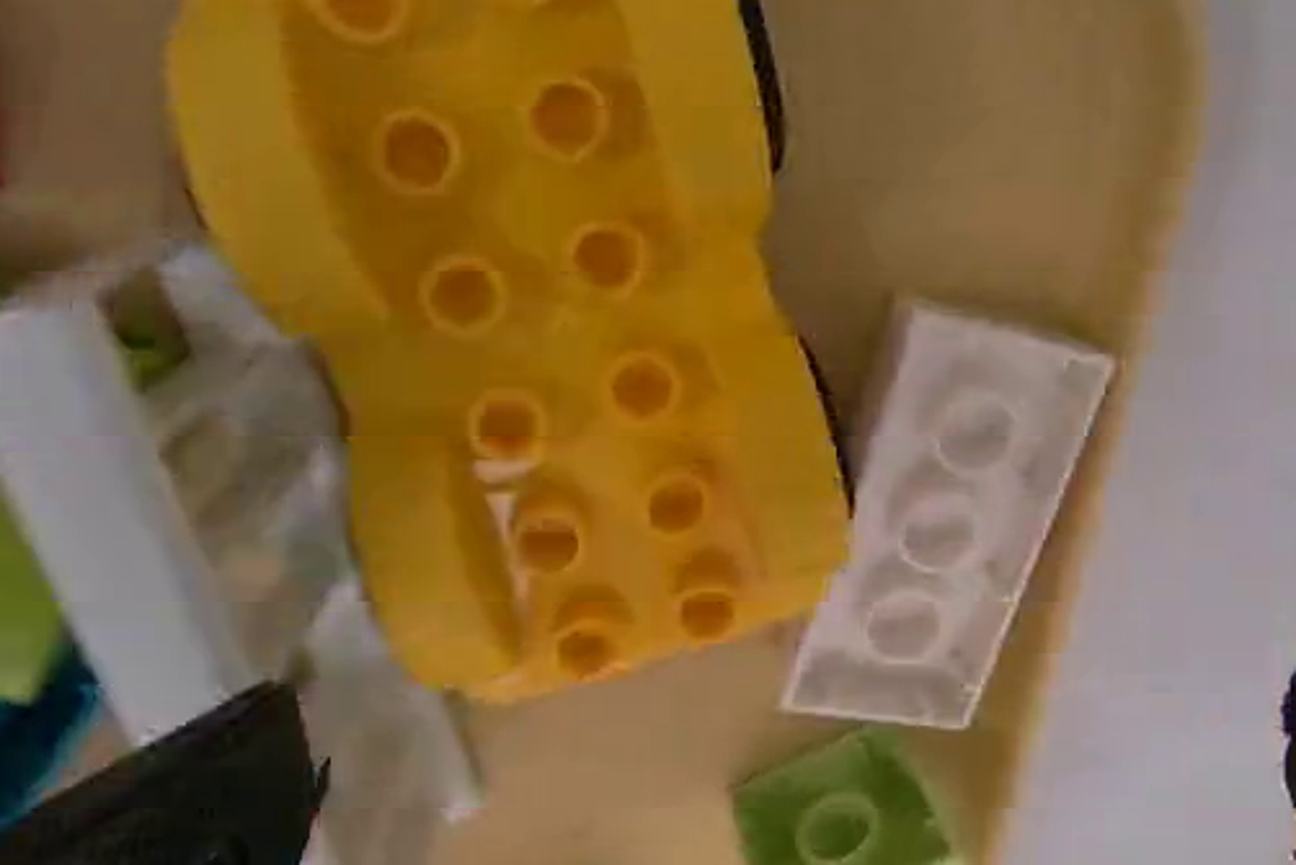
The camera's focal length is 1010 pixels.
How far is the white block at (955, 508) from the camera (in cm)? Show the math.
Actual size ≈ 6.5 cm
Edge pixels: (892, 722), (1009, 326)
Apparent size = √((1009 - 892)² + (722 - 326)²) = 413 px
Depth = focal length · actual size / apparent size = 1010 · 6.5 / 413 = 15.9 cm
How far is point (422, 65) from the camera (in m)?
0.106
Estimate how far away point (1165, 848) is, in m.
0.208
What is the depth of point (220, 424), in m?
0.120
